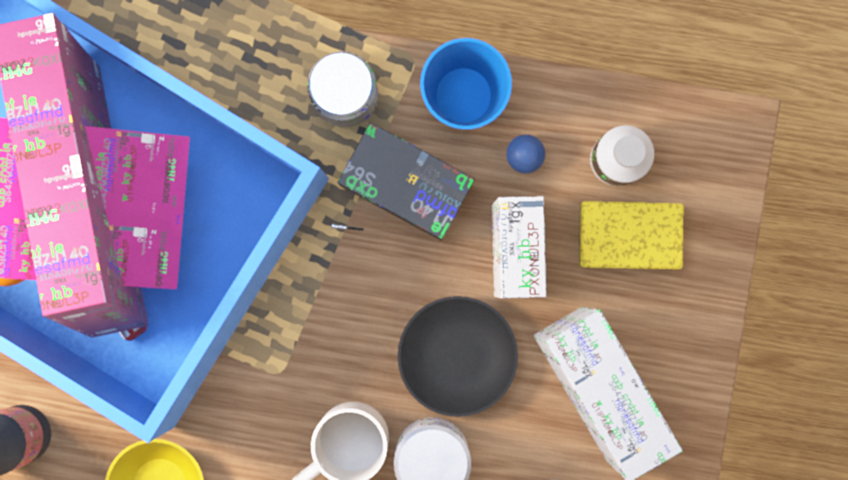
Query: From this vantage point, how far off is the sponge at (631, 235)? Tell me briefly.
Result: Close to 5.9 feet.
Query: Find the distance between the box at (608, 392) and the camera. Answer in a sentence.
Result: It's 5.3 feet away.
Query: i need the depth for the surface at (171, 259)
Answer in a sentence.
Result: I'd say 5.5 feet.
Query: For this image, determine the depth of the bottle at (622, 156). Tell me briefly.
Result: Depth: 5.6 feet.
Query: For this image, determine the depth of the jar at (343, 89). Answer in a sentence.
Result: It's roughly 5.6 feet from the lens.
Query: What's the depth to the surface at (322, 269)? Tell me briefly.
Result: Looks like 6.0 feet.
